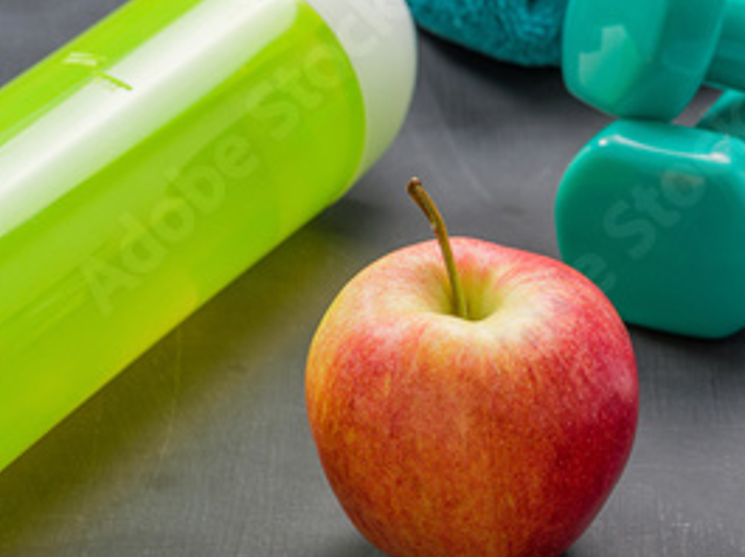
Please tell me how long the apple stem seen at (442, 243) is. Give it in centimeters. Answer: 3.3 centimeters.
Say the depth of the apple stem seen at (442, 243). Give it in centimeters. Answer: 52.1 centimeters.
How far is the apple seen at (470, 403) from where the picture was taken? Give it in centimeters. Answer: 50.6 centimeters.
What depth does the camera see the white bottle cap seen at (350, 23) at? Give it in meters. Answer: 0.647 meters.
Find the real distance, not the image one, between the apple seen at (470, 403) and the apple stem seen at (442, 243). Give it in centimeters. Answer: 3.9 centimeters.
